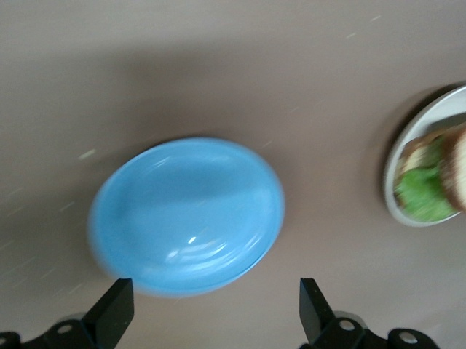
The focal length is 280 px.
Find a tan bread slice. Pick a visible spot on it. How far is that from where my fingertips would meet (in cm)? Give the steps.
Where the fingertips would meet: pixel (217, 284), depth ≈ 16.4 cm
Tan bread slice: pixel (453, 149), depth ≈ 34.0 cm
Ahead = object depth − fingertip depth = 34.0 − 16.4 = 17.6 cm
Right of the fingertips ≈ 27.6 cm
Down from the fingertips ≈ -9.7 cm
Straight-line distance = √(ahead² + right² + down²) = √(17.6² + 27.6² + (-9.7)²) = 34.1 cm
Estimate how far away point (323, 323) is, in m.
0.11
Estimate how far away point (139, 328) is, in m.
0.39
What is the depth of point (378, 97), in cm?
31.8
